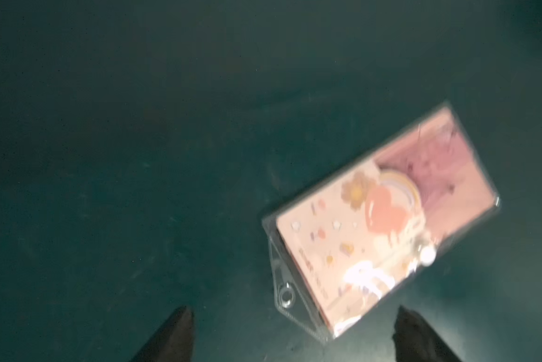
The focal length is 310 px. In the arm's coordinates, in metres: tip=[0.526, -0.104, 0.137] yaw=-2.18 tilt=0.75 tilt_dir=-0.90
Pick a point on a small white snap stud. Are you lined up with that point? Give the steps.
Small white snap stud: pixel (426, 256)
Where the gripper would land, going straight down: (253, 282)
Error right in the picture ≈ 0.126 m
Error up in the picture ≈ 0.012 m
Picture right, in the arm's axes = (cos(yaw), sin(yaw)) = (cos(-2.18), sin(-2.18)) = (-0.572, -0.820)
Picture up, in the arm's axes = (-sin(yaw), cos(yaw)) = (0.820, -0.572)
Move = error right × picture right + error up × picture up = 0.126 × (-0.572, -0.820) + 0.012 × (0.820, -0.572) = (-0.062, -0.110) m
New position = tip + move = (0.526, -0.104) + (-0.062, -0.110) = (0.464, -0.214) m
Length of the move = √((-0.062)² + (-0.110)²) = 0.126 m
Lined up (within 0.02 m)? 0.126 ≥ 0.02, so no
